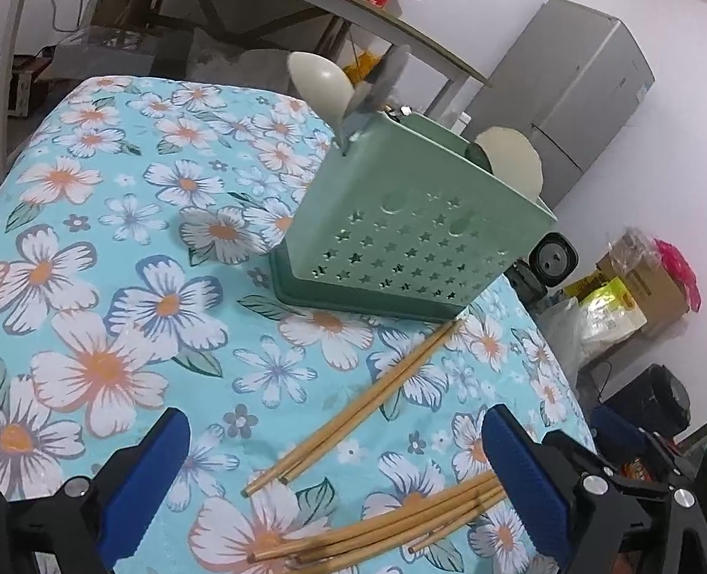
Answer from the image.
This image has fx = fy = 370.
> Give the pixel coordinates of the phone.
Not found.
> Find a green perforated utensil holder and give the pixel.
column 406, row 228
